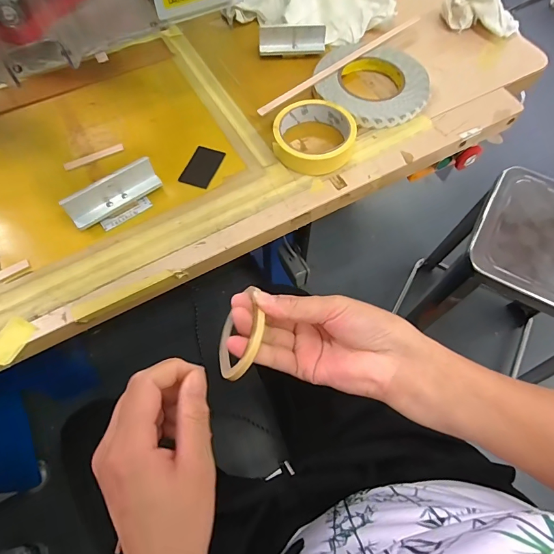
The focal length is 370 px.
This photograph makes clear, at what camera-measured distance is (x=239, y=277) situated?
122.5 cm

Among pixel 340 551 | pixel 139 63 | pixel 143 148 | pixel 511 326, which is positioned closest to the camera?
pixel 340 551

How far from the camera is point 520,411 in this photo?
295 mm

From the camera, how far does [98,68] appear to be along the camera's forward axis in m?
0.50

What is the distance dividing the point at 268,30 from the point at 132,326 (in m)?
0.93

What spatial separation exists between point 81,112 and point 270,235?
0.948 feet

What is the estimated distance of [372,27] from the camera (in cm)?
53.4

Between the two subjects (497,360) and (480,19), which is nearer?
(480,19)

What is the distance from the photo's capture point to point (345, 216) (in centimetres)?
136.3

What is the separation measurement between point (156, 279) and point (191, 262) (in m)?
0.04

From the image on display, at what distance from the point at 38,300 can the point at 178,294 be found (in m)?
0.82

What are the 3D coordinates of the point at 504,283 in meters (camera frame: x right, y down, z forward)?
(0.401, 0.012, 0.660)

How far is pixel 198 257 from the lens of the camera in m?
0.38

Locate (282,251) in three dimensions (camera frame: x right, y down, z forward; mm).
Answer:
(11, -50, 720)

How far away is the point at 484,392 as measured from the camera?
289 mm

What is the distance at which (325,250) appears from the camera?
1387 millimetres

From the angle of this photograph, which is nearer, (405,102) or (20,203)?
(20,203)

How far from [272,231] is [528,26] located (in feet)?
8.04

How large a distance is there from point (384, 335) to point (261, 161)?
0.25 meters

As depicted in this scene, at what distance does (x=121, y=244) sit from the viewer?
384mm

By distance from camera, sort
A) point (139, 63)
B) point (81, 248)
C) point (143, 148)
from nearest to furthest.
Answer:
point (81, 248) < point (143, 148) < point (139, 63)

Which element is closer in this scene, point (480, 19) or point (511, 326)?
point (480, 19)

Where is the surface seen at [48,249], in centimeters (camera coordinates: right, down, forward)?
(-23.0, -2.8, 37.6)
